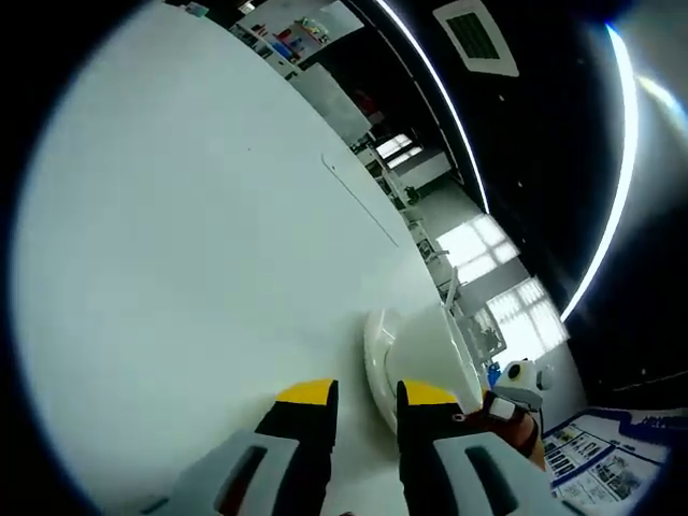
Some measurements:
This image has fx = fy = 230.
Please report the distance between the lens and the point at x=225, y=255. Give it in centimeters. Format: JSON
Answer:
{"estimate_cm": 10.2}
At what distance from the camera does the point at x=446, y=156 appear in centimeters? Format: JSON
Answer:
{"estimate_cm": 524.5}
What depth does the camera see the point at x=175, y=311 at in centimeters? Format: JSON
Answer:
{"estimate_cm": 6.6}
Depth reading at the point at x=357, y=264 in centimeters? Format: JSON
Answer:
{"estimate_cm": 25.8}
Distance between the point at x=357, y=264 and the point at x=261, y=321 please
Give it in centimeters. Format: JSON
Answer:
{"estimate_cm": 16.4}
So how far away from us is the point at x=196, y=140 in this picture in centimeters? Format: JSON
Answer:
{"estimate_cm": 10.7}
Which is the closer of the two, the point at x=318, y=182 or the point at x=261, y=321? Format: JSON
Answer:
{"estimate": "point at x=261, y=321"}
